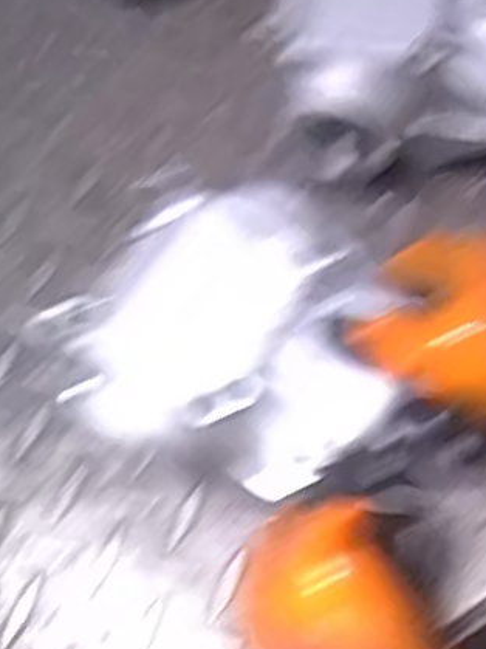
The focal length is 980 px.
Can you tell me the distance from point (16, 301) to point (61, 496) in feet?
0.376

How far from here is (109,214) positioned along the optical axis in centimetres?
55.8

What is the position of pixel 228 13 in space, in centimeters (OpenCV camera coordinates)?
(-0.7, -18.0, 60.2)

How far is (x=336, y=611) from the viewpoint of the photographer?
331 millimetres

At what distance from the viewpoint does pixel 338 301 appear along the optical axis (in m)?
0.420

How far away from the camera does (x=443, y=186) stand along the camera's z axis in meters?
0.549

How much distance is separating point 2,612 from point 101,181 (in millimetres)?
241

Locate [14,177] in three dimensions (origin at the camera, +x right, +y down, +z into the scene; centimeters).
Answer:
(-12.8, -8.1, 58.7)

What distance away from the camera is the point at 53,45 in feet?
2.024

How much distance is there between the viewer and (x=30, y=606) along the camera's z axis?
463mm

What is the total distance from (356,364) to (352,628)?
4.84 inches

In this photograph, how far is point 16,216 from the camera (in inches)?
22.58

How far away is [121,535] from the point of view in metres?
0.472

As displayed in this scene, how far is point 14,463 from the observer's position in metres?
0.500

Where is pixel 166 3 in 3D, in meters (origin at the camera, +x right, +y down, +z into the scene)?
(-0.044, -0.191, 0.623)

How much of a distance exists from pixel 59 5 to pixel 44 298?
19.3 centimetres
